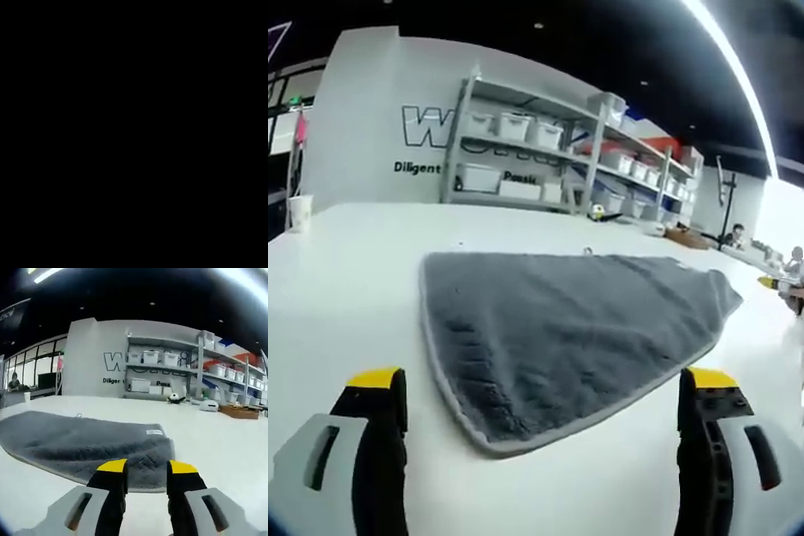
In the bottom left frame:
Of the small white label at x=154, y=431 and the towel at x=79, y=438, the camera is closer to the towel.
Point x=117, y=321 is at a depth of 250 centimeters.
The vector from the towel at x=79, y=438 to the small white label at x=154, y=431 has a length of 23 centimeters.
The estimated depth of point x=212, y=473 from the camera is 17 centimeters.
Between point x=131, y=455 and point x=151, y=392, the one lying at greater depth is point x=151, y=392.
